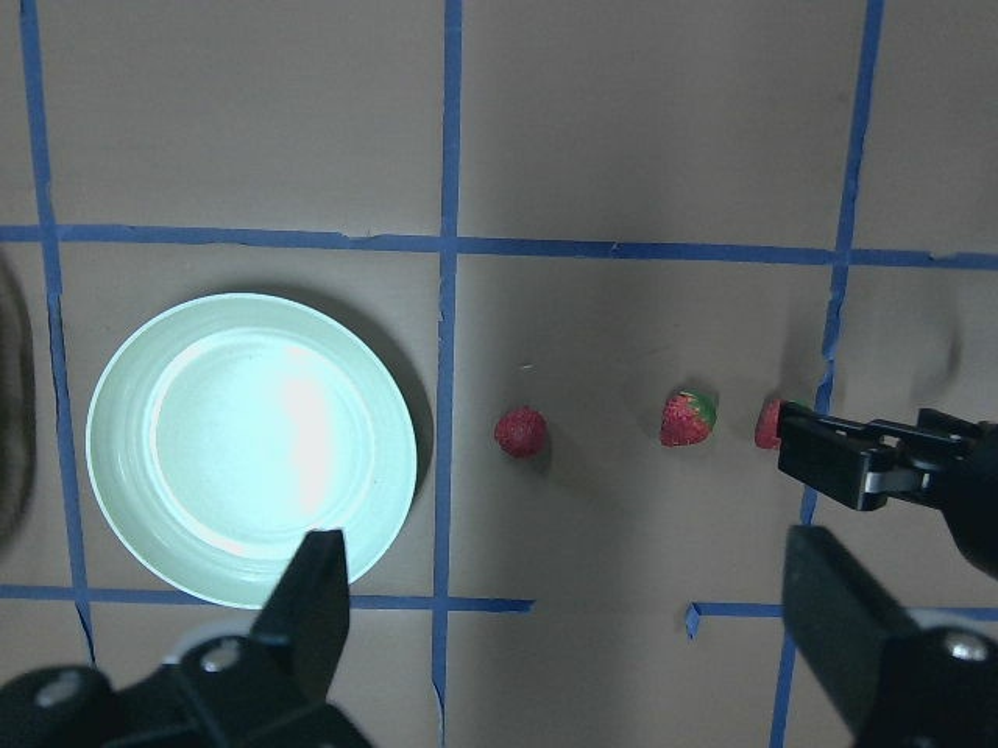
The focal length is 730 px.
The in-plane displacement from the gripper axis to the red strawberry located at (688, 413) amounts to 9 centimetres right and 4 centimetres down.
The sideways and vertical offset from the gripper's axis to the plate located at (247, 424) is 18 centimetres left and 5 centimetres down.
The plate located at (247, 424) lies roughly 34 centimetres from the fingertips.
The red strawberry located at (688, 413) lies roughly 29 centimetres from the fingertips.
